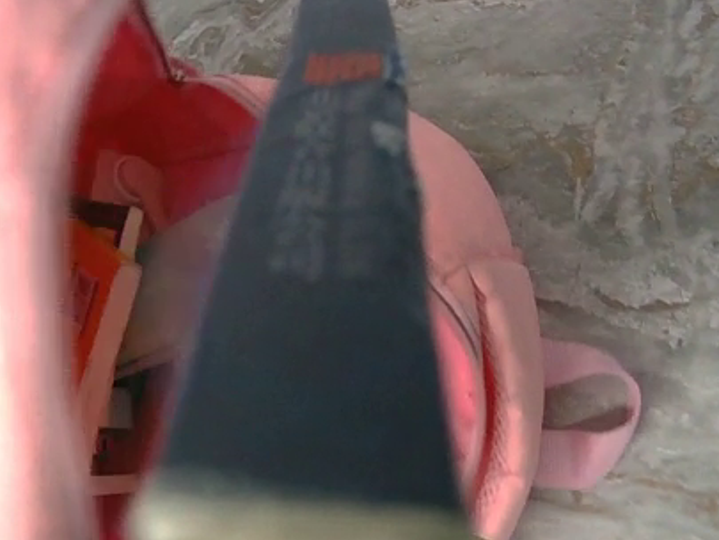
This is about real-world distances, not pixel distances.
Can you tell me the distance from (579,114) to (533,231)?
6.2 cm

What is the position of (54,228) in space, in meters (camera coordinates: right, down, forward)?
(-0.079, -0.011, 0.175)

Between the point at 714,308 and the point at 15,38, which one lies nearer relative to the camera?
the point at 15,38

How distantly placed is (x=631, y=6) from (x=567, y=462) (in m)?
0.22

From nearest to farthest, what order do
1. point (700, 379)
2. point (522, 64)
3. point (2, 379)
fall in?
1. point (2, 379)
2. point (700, 379)
3. point (522, 64)

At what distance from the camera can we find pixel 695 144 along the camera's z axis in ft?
1.01

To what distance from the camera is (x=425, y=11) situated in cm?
42.7

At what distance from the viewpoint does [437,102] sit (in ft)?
1.32

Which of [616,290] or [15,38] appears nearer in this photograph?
[15,38]

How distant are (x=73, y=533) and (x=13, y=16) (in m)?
0.14

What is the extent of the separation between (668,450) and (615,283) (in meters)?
0.07

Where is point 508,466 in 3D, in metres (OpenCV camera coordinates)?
(0.051, 0.067, 0.240)

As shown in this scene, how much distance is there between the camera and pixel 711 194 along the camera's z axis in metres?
0.30

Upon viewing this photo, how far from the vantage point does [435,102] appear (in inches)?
15.88

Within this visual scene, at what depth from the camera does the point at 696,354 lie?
0.28 meters

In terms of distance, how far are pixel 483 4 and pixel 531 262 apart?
0.16m

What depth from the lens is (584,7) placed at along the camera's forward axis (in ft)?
1.18

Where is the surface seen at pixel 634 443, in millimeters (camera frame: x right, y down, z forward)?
(113, 71, 290)

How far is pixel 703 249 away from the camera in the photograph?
0.29m

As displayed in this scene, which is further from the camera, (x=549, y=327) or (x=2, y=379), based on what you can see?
(x=549, y=327)

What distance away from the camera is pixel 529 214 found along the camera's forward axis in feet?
1.14

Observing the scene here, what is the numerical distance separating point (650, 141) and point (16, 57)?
26.2 cm

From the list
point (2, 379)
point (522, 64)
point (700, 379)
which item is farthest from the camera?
point (522, 64)
